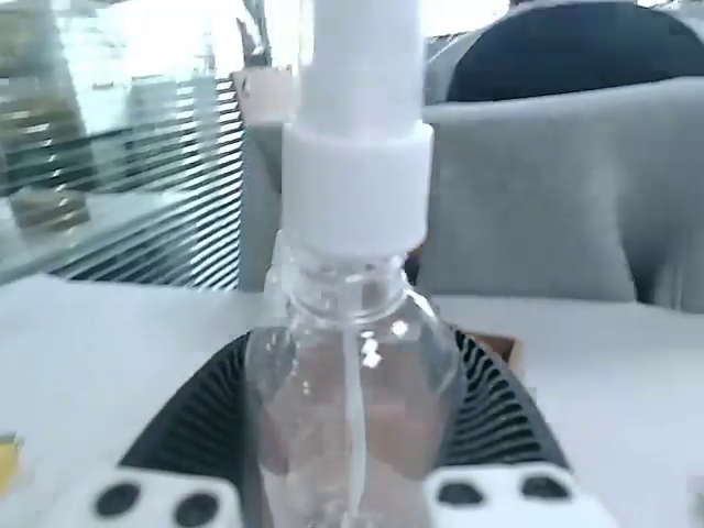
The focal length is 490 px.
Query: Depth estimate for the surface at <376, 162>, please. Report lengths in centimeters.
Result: 7.4 cm
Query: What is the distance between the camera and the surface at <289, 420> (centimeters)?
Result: 9.2 cm
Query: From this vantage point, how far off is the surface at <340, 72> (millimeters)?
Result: 70 mm
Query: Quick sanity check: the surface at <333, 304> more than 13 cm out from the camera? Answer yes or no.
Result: No
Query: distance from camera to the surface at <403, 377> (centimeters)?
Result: 9.0 cm
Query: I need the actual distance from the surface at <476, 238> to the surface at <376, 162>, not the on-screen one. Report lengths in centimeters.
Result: 44.7 cm
